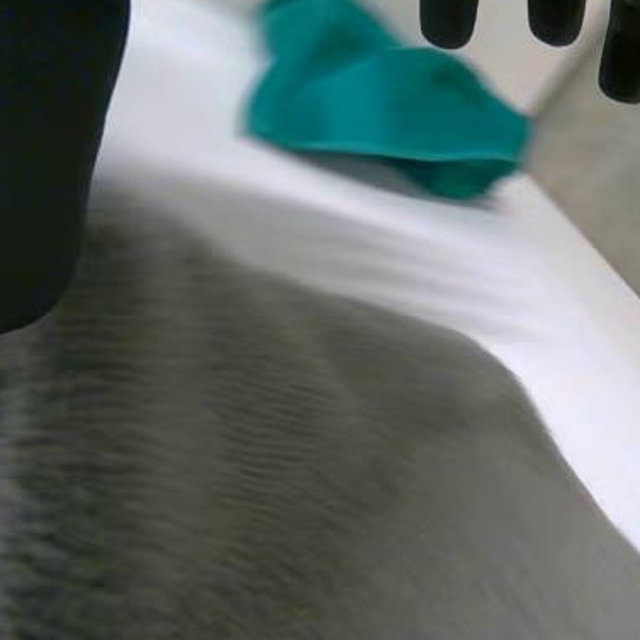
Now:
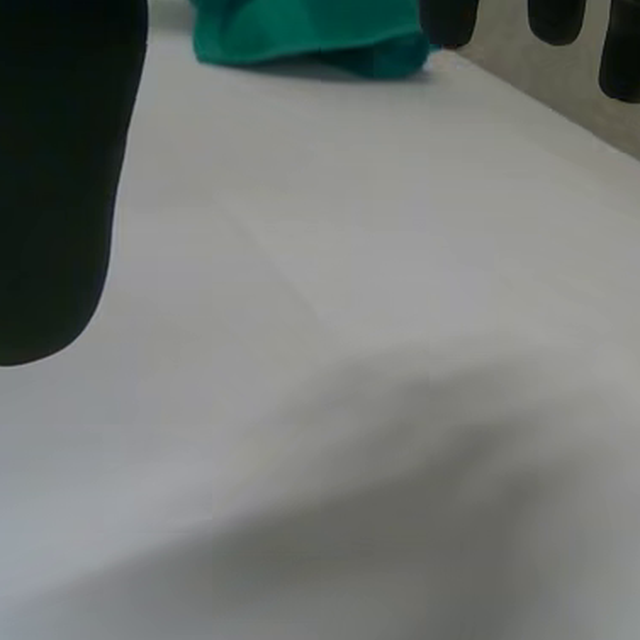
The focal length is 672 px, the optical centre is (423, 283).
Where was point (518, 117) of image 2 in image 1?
[576, 273]
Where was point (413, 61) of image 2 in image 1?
[479, 185]
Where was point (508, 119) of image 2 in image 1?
[565, 275]
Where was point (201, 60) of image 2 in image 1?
[250, 131]
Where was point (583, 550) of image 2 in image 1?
out of view
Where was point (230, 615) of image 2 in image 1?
out of view
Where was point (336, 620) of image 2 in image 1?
out of view
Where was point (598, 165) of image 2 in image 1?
out of view
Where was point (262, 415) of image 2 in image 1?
out of view
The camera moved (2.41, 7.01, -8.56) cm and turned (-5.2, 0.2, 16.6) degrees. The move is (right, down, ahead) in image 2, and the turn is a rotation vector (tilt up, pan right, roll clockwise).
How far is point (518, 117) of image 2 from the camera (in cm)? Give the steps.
Same point in image 1: (576, 273)
Lens distortion: small
Corrected for the turn = (576, 273) rotated by (5.2, -0.2, -16.6) degrees = (557, 169)
Shift in y = 169 - 117 = 52 px
Pixels from centre = 169 - 283 = -114 px
Depth = (focal length * move down - pixels from centre * move ahead) / shift = (672 * 7.01 - (-114) * (-8.56)) / 52 = (4710.72 - 975.84) / 52 = 3734.88 / 52 = 71.8 cm
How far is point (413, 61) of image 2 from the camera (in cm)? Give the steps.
Same point in image 1: (479, 185)
Lens distortion: small
Corrected for the turn = (479, 185) rotated by (5.2, -0.2, -16.6) degrees = (438, 111)
Shift in y = 111 - 61 = 50 px
Pixels from centre = 111 - 283 = -172 px
Depth = (focal length * move down - pixels from centre * move ahead) / shift = (672 * 7.01 - (-172) * (-8.56)) / 50 = (4710.72 - 1472.32) / 50 = 3238.4 / 50 = 64.8 cm
